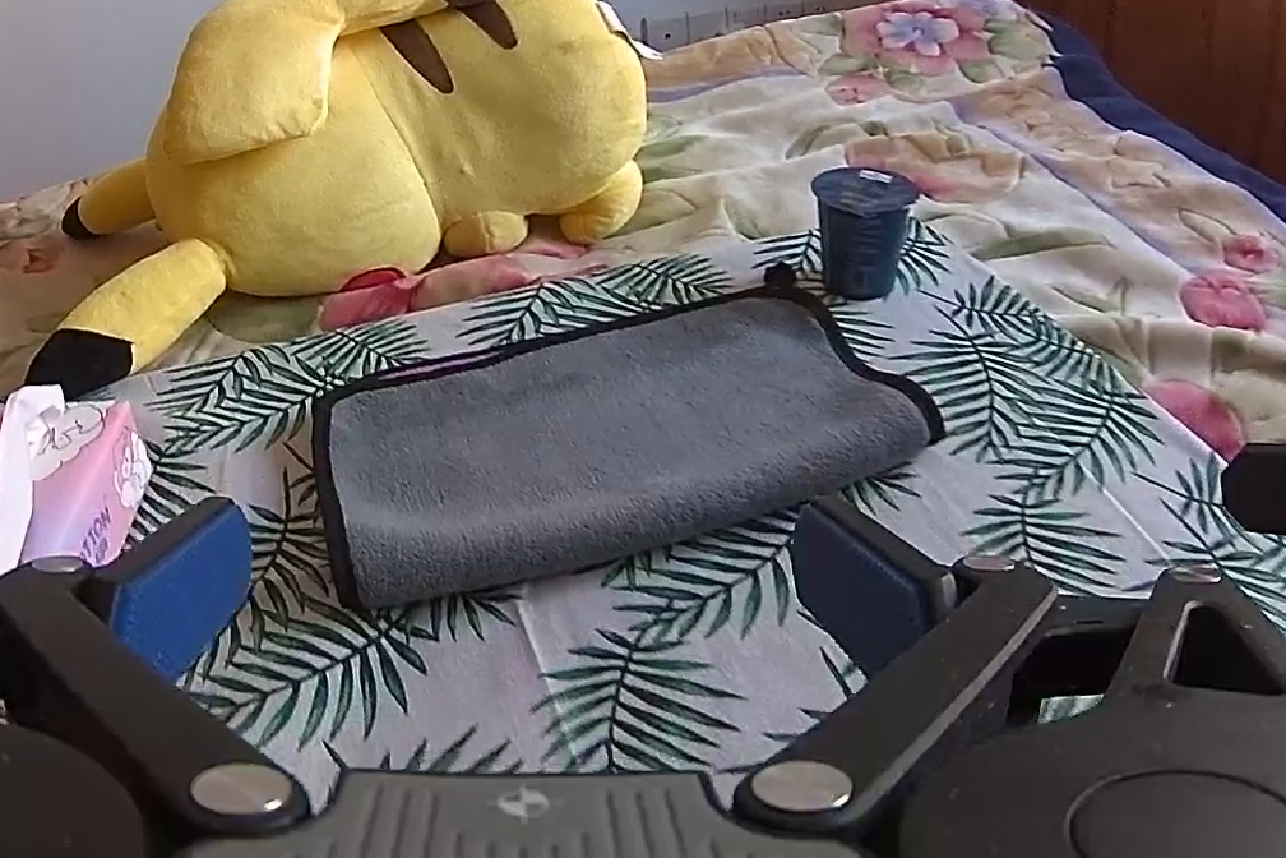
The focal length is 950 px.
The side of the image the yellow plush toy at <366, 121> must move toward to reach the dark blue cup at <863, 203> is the right.
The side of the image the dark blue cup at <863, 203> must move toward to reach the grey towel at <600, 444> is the left.
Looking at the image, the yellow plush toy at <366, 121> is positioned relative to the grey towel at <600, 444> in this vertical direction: up.
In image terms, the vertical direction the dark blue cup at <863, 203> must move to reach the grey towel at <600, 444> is down.
